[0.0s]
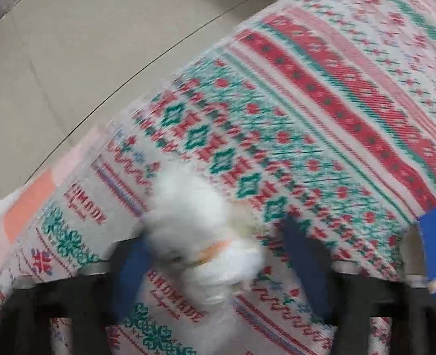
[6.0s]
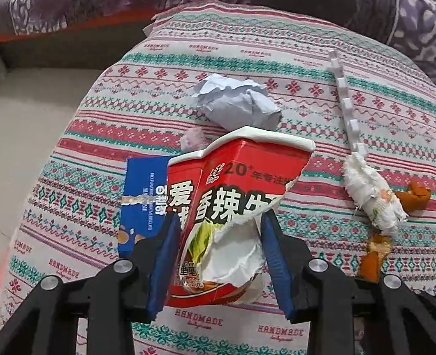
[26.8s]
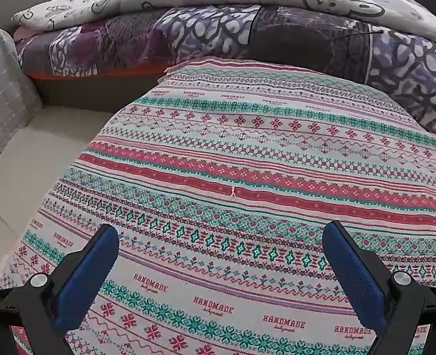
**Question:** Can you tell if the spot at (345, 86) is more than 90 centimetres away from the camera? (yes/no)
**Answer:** no

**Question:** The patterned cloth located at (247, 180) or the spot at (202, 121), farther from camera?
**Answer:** The spot at (202, 121) is farther.

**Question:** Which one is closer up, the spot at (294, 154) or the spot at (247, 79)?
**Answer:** The spot at (294, 154) is in front.

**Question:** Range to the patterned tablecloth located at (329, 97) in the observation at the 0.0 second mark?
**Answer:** It's 13.3 centimetres away.

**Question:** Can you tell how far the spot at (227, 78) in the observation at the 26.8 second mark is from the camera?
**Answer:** The camera is 46.7 centimetres from the spot at (227, 78) in the observation at the 26.8 second mark.

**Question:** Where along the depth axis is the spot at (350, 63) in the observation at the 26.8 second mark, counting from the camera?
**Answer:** About 43.4 centimetres.

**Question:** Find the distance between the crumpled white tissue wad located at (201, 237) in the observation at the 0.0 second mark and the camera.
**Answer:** It's about 10.3 centimetres away.

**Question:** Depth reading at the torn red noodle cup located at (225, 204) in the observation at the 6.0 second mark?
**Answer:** It's roughly 10.8 centimetres from the lens.

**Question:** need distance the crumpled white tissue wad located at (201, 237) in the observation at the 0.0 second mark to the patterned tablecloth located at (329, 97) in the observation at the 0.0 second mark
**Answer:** ~10.5 centimetres

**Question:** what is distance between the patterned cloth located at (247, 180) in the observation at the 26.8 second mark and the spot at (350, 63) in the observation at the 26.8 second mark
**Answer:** Around 35.6 centimetres, point to point.

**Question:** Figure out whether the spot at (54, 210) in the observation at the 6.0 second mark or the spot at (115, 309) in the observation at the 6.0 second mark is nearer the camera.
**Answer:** Should be the spot at (115, 309) in the observation at the 6.0 second mark.

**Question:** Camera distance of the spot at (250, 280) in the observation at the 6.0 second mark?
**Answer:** Approximately 10.7 centimetres.

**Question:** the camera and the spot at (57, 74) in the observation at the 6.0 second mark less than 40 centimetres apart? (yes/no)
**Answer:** no

